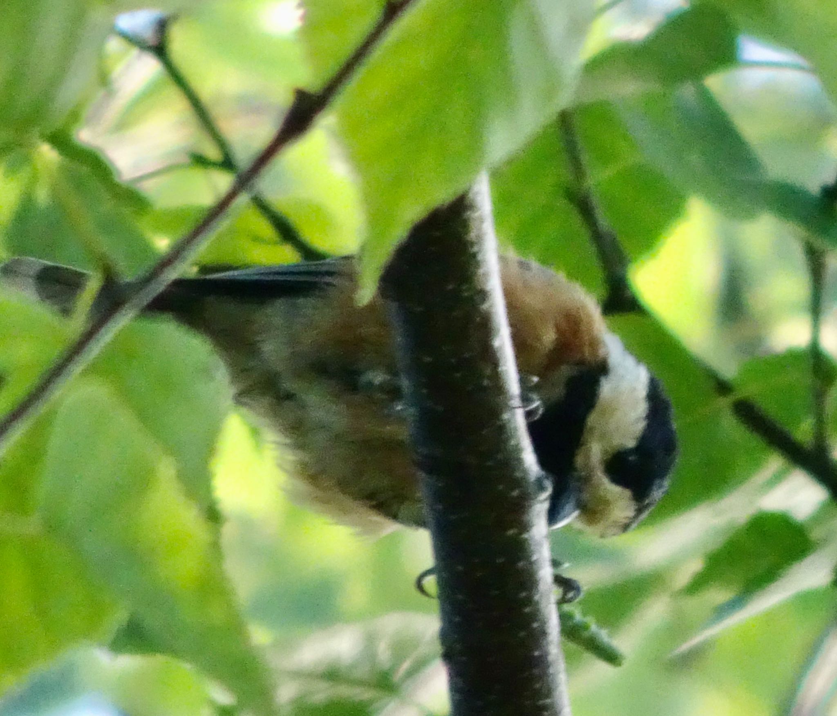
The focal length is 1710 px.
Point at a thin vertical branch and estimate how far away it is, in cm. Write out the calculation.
Location: (597, 225)
Edge pixels: (560, 114), (627, 312)
Size in the image = sqrt((627 - 560)**2 + (312 - 114)**2) = 209 px
Real size ~ 4.5 cm
Depth = focal length * real size / size in the image = 1710 * 4.5 / 209 = 36.8 cm
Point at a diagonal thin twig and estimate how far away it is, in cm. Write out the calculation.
Location: (222, 142)
Edge pixels: (125, 32), (307, 259)
Size in the image = sqrt((307 - 125)**2 + (259 - 32)**2) = 291 px
Real size ~ 6.2 cm
Depth = focal length * real size / size in the image = 1710 * 6.2 / 291 = 36.4 cm
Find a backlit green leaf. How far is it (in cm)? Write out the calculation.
Location: (754, 554)
Edge pixels: (685, 590), (803, 527)
Size in the image = sqrt((803 - 685)**2 + (590 - 527)**2) = 134 px
Real size ~ 2.6 cm
Depth = focal length * real size / size in the image = 1710 * 2.6 / 134 = 33.2 cm
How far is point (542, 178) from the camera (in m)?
0.353
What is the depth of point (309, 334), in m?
0.430
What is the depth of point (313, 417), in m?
0.446
